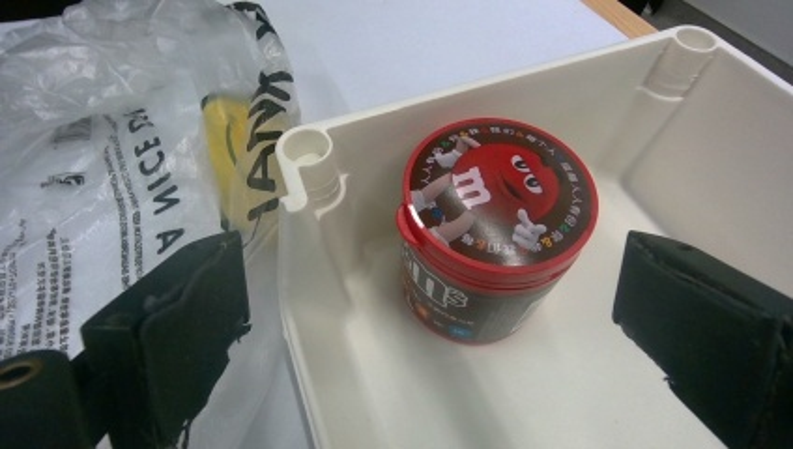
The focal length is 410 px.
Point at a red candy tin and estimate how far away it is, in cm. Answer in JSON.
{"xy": [496, 214], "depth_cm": 12.5}
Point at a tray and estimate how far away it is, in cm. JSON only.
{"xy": [668, 109], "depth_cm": 19.2}
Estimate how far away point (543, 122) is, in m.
0.184
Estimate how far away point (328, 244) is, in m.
0.154
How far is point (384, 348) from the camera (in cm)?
17.7
